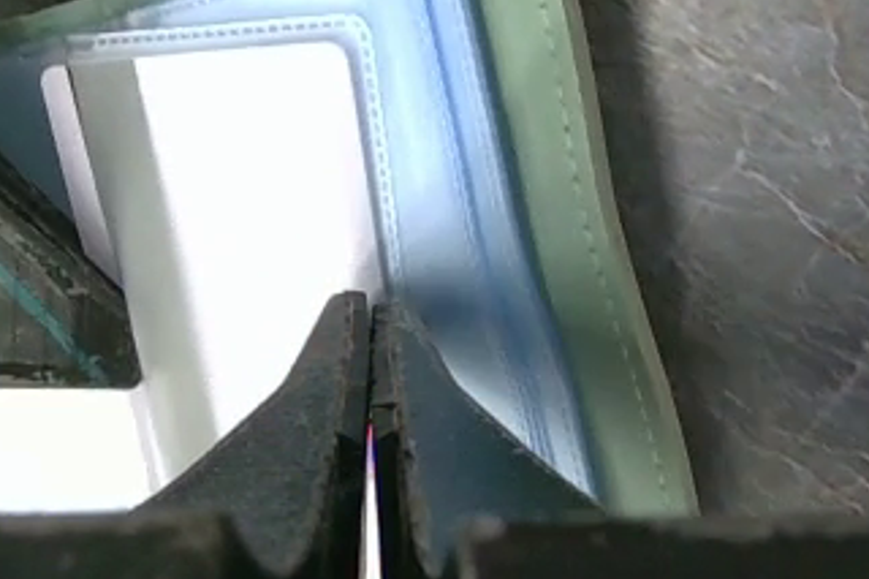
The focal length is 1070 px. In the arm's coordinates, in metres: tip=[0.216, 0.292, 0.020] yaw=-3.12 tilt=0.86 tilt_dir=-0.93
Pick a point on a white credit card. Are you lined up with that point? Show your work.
White credit card: at (215, 175)
Going straight down, the gripper lands at: (408, 300)
Error right in the image ≈ -0.029 m
Error up in the image ≈ 0.018 m
Image right, in the arm's axes = (cos(yaw), sin(yaw)) = (cos(-3.12), sin(-3.12)) = (-1.000, -0.022)
Image up, in the arm's axes = (-sin(yaw), cos(yaw)) = (0.022, -1.000)
Move = error right × image right + error up × image up = -0.029 × (-1.000, -0.022) + 0.018 × (0.022, -1.000) = (0.029, -0.017) m
Goal = tip + move = (0.216, 0.292) + (0.029, -0.017) = (0.245, 0.275) m
Distance to move = √(0.029² + (-0.017)²) = 0.034 m
Lined up (within 0.02 m)? 0.034 ≥ 0.02, so no
